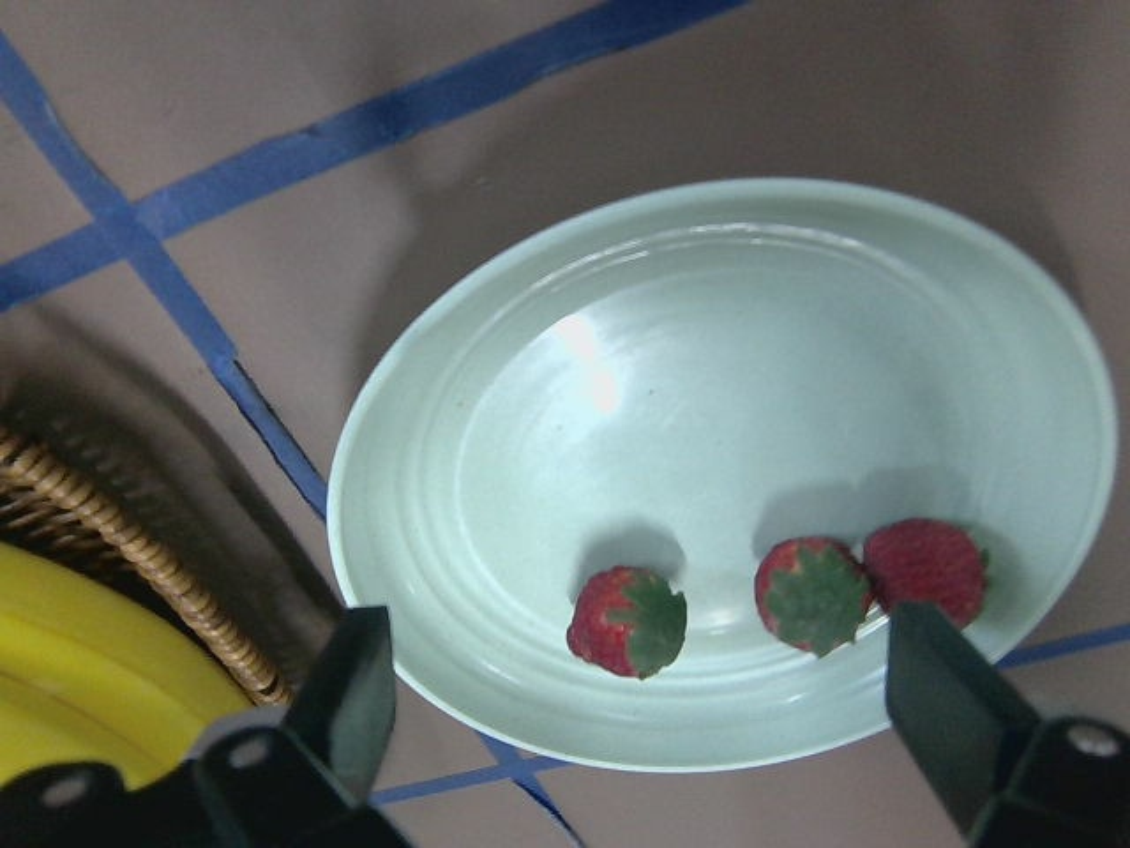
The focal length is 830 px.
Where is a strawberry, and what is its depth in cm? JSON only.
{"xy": [629, 619], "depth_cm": 23.4}
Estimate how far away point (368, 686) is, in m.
0.13
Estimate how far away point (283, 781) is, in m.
0.09
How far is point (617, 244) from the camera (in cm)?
16.9
